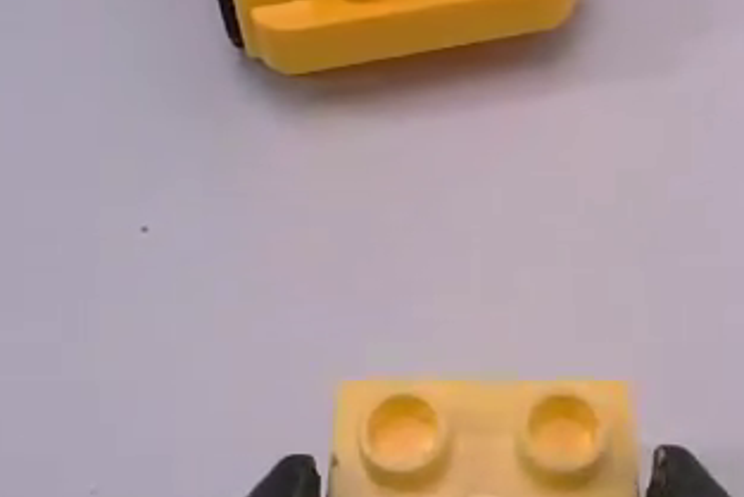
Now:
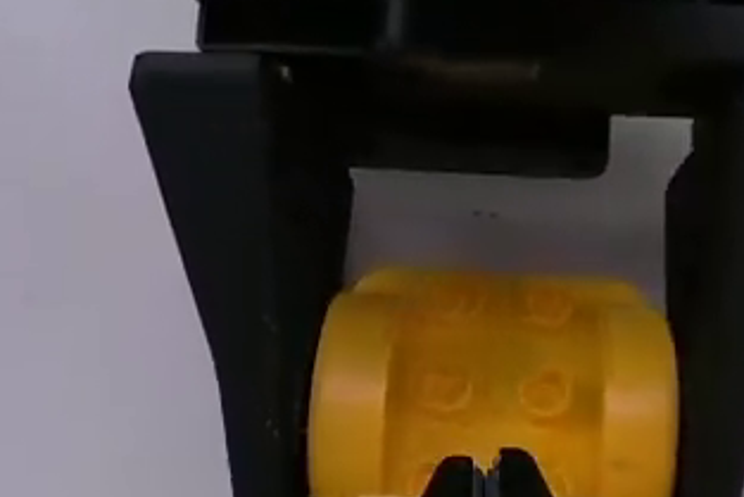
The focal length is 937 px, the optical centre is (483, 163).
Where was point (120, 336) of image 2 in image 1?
out of view
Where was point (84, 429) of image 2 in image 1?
out of view
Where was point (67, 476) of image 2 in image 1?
out of view
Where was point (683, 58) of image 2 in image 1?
out of view
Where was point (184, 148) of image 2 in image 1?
out of view
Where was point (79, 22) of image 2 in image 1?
out of view
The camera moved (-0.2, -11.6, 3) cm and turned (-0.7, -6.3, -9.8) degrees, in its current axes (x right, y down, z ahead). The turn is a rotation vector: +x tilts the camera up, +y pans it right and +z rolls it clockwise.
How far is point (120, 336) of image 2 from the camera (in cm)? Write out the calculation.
In image 1: out of view, so can't triangulate
Estimated depth ≈ 17.9 cm
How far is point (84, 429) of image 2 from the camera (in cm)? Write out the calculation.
In image 1: out of view, so can't triangulate
Estimated depth ≈ 16.7 cm
